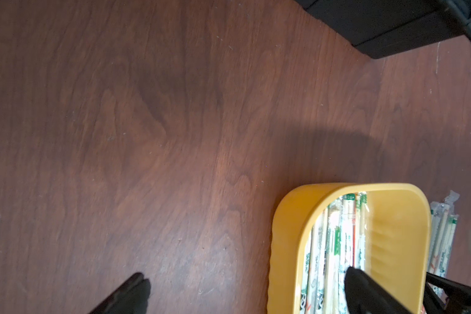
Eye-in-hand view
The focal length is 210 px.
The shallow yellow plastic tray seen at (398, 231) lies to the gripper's right.
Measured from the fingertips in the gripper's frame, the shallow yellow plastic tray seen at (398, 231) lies 17.0 cm to the right, 9.0 cm down and 11.3 cm forward.
